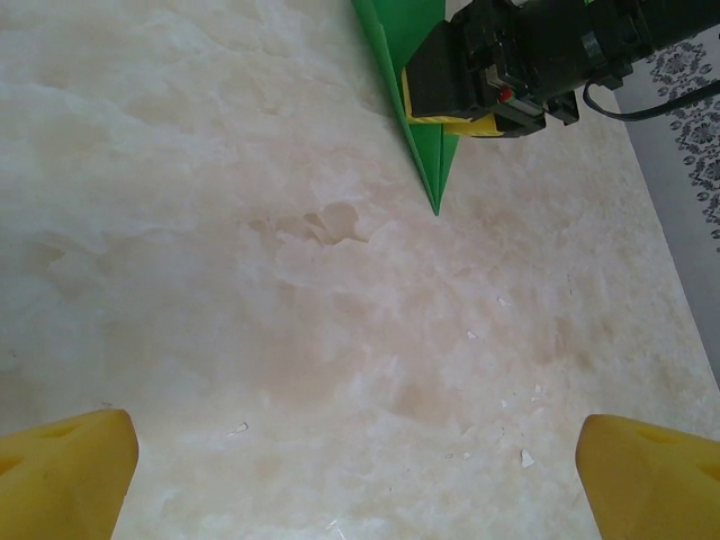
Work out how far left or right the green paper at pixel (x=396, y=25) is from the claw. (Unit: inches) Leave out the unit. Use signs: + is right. 1.2
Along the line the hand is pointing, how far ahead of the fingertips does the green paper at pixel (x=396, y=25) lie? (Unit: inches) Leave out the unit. 12.8
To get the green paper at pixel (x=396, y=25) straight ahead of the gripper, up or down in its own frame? up
